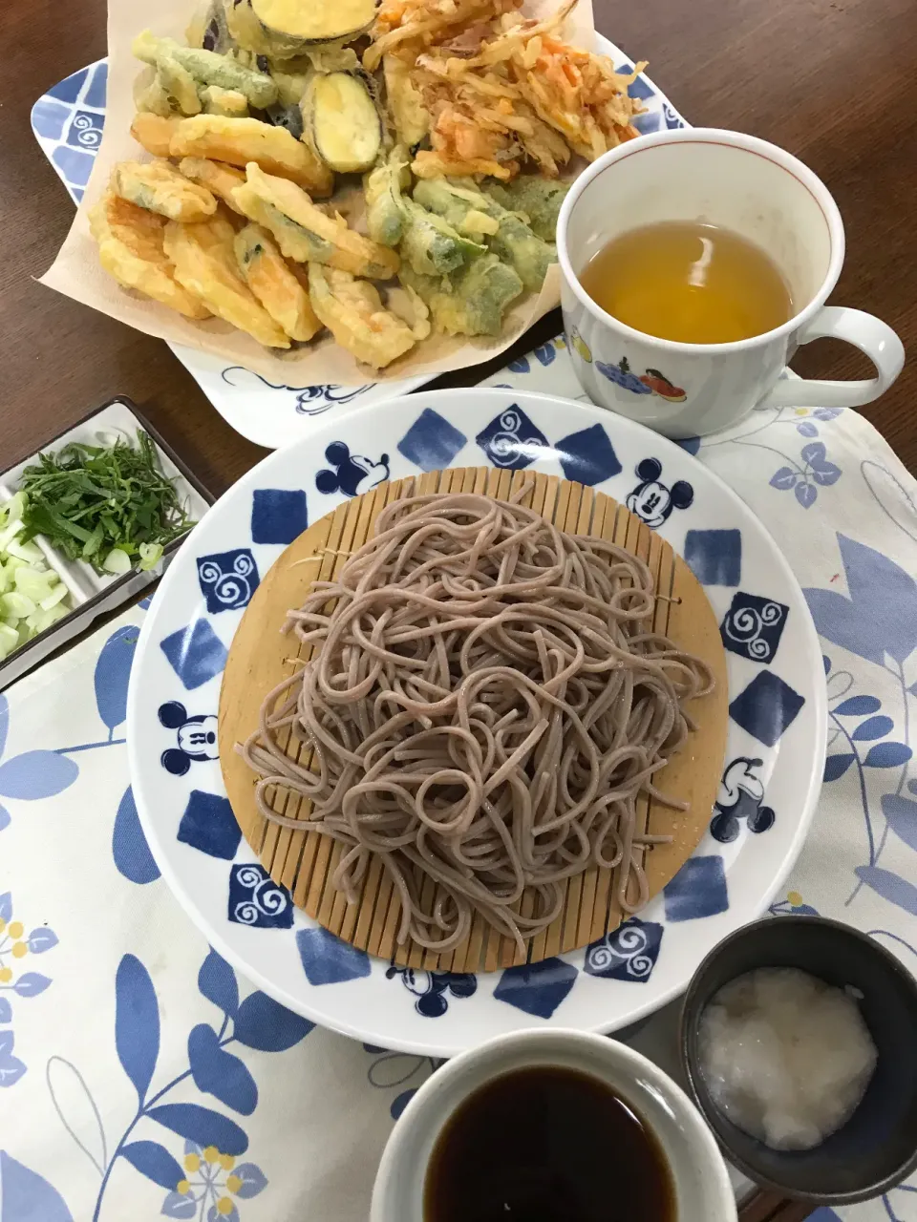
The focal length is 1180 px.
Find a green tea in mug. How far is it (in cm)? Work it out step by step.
Location: (690, 283)
Edge pixels: (585, 270), (790, 297)
Apparent size = √((790 − 585)² + (297 − 270)²) = 207 px
True size ≈ 7.7 cm
Depth = focal length × true size / apparent size = 1180 × 7.7 / 207 = 43.9 cm
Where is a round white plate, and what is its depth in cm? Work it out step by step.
Location: (564, 980)
Edge pixels: (134, 770), (823, 677)
Apparent size = √((823 − 134)² + (770 − 677)²) = 695 px
True size ≈ 23.3 cm
Depth = focal length × true size / apparent size = 1180 × 23.3 / 695 = 39.6 cm
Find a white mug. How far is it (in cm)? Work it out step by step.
Location: (746, 210)
Edge pixels: (604, 154), (820, 406)
Apparent size = √((820 − 604)² + (406 − 154)²) = 332 px
True size ≈ 11.7 cm
Depth = focal length × true size / apparent size = 1180 × 11.7 / 332 = 41.6 cm
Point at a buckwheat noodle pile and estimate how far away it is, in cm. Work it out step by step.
Location: (479, 715)
Edge pixels: (428, 946), (531, 484)
Apparent size = √((531 − 428)² + (946 − 484)²) = 473 px
True size ≈ 16.2 cm
Depth = focal length × true size / apparent size = 1180 × 16.2 / 473 = 40.4 cm
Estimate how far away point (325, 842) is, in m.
0.394
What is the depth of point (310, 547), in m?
0.433
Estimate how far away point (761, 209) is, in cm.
42.8
